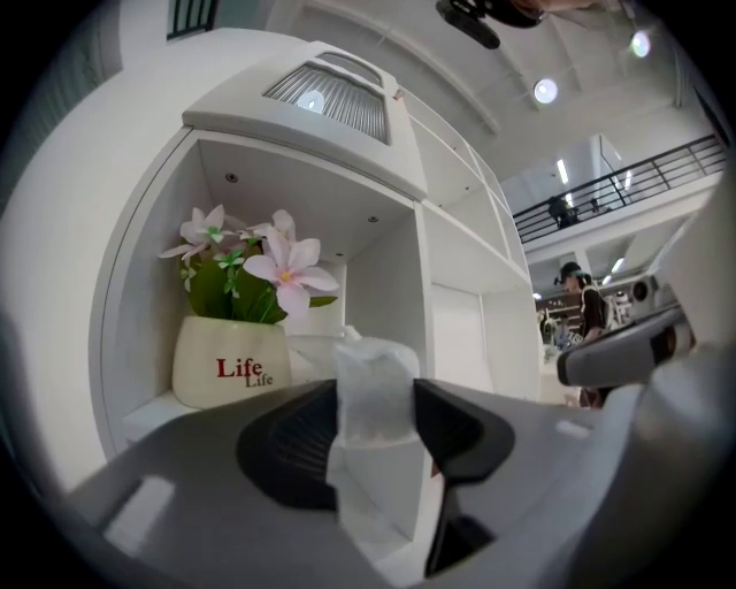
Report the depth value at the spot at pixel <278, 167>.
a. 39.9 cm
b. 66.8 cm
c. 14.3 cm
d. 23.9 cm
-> c
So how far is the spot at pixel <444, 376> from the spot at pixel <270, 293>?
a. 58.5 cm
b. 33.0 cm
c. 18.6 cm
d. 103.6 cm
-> a
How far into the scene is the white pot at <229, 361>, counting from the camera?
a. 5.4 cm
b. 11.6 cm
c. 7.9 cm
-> b
